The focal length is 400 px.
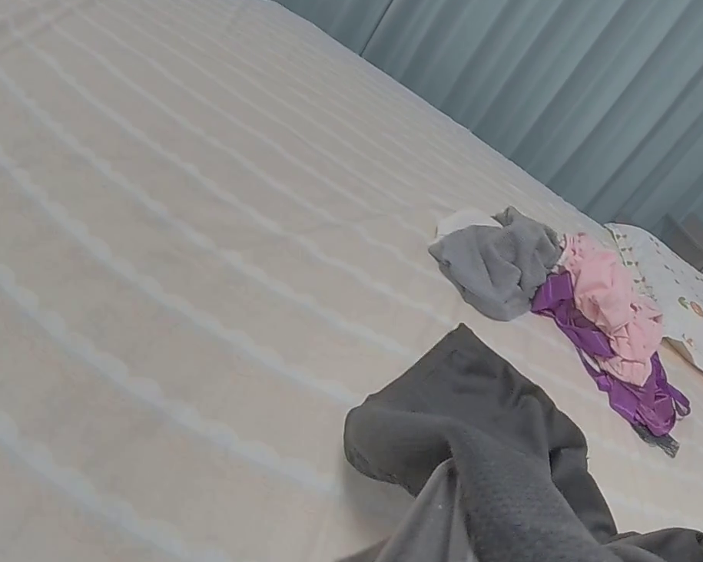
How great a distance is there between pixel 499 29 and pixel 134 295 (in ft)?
5.173

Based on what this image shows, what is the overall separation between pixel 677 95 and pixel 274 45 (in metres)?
1.476

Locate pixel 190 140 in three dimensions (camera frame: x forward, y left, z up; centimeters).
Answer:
(49.1, 20.7, 16.8)

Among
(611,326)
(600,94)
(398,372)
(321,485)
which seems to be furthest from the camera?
(600,94)

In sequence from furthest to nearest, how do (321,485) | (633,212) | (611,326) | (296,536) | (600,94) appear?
(633,212), (600,94), (611,326), (321,485), (296,536)

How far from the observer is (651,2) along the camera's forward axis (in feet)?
3.276

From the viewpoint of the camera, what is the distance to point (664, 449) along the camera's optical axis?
42.5 centimetres

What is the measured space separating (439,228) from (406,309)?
0.196 metres

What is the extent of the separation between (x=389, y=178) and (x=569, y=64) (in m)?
1.165

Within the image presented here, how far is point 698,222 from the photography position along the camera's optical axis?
1.278 metres

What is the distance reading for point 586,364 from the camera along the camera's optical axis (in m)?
0.512

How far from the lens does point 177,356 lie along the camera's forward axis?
0.299 m

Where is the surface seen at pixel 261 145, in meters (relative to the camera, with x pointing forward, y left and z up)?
(0.557, 0.131, 0.185)

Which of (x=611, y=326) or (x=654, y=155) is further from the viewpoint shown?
(x=654, y=155)

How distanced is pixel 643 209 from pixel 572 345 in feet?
4.352

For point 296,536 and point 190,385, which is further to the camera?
point 190,385

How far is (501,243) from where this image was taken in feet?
1.673

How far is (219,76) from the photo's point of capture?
65.4 cm

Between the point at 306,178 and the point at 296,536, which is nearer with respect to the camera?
the point at 296,536

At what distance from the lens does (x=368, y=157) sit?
691 millimetres

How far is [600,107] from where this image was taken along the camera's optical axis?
1278mm

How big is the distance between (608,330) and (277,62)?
85.9 centimetres

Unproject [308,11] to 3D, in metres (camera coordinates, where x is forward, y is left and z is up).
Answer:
(1.595, 0.258, 1.164)
